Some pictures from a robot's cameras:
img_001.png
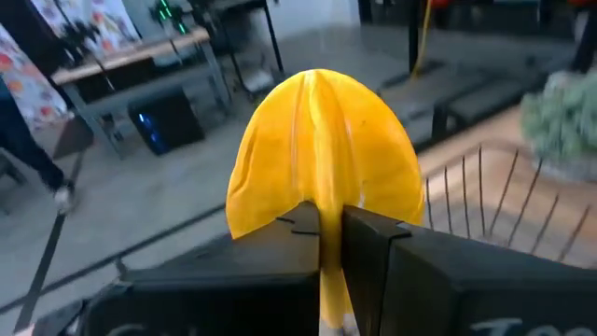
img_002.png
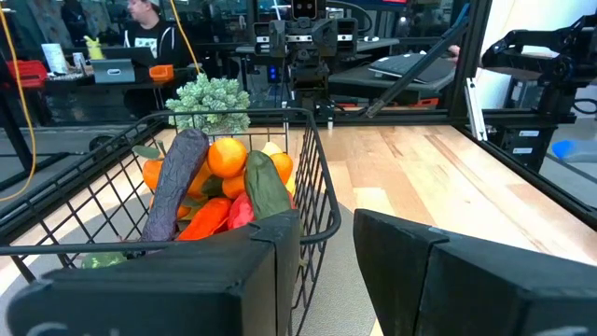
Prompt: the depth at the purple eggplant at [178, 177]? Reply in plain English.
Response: 0.27 m, roughly.

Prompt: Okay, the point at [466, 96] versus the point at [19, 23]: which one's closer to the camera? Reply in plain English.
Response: The point at [466, 96] is the nearer one.

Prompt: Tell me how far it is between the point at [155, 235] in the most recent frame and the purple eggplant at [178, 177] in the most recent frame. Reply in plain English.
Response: Close to 0.05 m.

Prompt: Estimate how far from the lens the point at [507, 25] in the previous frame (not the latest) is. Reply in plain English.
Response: Roughly 2.79 m.

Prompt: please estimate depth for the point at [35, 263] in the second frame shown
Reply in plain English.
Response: Roughly 0.34 m.

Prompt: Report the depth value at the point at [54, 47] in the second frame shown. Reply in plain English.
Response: Roughly 2.24 m.

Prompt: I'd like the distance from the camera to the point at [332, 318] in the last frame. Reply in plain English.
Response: The camera is 0.27 m from the point at [332, 318] in the last frame.

